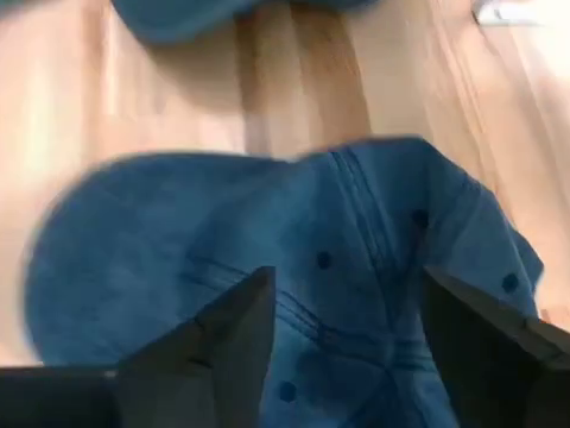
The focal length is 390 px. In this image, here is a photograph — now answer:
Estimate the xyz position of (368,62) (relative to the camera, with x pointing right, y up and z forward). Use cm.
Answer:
(6.2, 11.2, 28.1)

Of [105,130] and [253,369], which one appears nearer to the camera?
[253,369]

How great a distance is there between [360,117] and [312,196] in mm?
100

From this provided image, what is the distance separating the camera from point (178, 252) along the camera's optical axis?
0.194 metres

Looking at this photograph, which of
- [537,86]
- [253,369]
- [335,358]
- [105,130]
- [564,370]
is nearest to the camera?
[564,370]

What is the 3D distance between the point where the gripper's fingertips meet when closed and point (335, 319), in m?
0.085

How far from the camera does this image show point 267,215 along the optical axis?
190 millimetres

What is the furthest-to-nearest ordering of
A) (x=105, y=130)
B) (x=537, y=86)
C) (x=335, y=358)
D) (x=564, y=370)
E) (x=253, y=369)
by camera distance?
(x=537, y=86) → (x=105, y=130) → (x=335, y=358) → (x=253, y=369) → (x=564, y=370)

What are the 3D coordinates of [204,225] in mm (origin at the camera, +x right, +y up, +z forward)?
(-40, -6, 197)

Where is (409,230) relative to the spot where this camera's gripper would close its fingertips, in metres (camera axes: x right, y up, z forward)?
(0.044, 0.011, 0.083)

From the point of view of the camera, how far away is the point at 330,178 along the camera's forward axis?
0.638 feet

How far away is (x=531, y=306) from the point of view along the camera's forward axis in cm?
17.7

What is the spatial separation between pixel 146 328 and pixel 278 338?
2.48 inches

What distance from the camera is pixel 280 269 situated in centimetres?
18.5

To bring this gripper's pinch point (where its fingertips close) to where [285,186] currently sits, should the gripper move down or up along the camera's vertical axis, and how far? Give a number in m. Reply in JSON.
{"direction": "up", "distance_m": 0.033}

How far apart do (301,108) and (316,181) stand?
9.0 centimetres

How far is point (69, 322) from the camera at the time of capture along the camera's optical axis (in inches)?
7.49

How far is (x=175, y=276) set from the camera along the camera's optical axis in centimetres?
19.0

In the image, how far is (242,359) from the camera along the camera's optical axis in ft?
0.239

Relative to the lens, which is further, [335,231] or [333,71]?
[333,71]

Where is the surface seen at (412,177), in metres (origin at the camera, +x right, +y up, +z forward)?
(0.068, 0.019, 0.199)

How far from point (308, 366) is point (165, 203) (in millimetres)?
109

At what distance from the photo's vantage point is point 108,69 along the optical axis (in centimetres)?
26.6

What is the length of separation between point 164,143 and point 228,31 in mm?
98

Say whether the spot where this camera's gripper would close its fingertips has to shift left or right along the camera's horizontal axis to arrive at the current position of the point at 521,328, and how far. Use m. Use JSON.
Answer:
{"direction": "right", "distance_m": 0.023}

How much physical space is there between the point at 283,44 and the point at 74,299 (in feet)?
0.695

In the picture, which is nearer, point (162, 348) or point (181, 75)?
point (162, 348)
